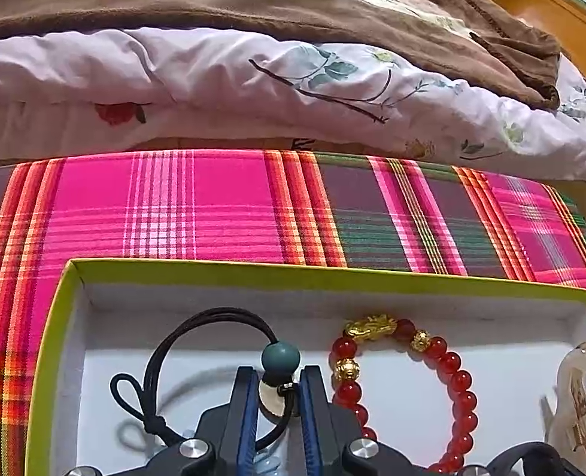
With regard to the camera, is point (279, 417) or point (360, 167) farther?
point (360, 167)

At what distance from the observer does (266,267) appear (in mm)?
121

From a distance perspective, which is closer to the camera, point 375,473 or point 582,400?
point 375,473

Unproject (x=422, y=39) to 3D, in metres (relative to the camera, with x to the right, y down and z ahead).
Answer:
(0.275, -0.432, 0.674)

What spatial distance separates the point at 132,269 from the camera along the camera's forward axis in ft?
0.368

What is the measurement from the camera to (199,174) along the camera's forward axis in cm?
18.3

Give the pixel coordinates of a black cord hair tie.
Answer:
(189, 335)

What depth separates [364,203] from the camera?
0.662ft

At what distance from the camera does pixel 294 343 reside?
137 mm

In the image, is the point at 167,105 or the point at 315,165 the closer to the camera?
the point at 315,165

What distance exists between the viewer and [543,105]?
675mm

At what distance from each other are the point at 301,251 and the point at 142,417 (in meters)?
0.100

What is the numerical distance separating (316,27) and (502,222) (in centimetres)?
40.9

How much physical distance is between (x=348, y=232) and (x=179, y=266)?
0.096 m

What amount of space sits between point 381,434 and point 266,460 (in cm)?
4.6

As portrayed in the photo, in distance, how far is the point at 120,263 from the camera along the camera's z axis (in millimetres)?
109

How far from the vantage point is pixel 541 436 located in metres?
0.137

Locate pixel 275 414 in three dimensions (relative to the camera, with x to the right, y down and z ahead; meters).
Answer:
(-0.006, 0.061, 0.117)
